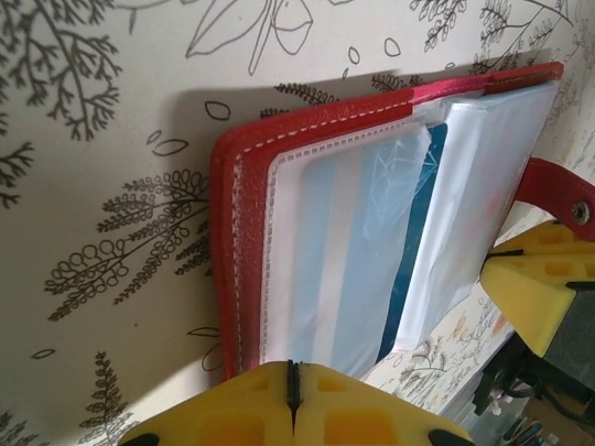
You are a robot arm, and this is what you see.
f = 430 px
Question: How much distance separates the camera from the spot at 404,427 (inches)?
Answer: roughly 2.5 inches

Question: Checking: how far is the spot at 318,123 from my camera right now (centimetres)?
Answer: roughly 8.3 centimetres

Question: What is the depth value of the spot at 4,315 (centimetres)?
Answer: roughly 6.1 centimetres

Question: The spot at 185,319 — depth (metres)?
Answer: roughly 0.088 metres

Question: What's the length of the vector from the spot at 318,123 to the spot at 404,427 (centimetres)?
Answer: roughly 5.5 centimetres

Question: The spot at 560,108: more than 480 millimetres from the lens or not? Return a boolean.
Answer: false

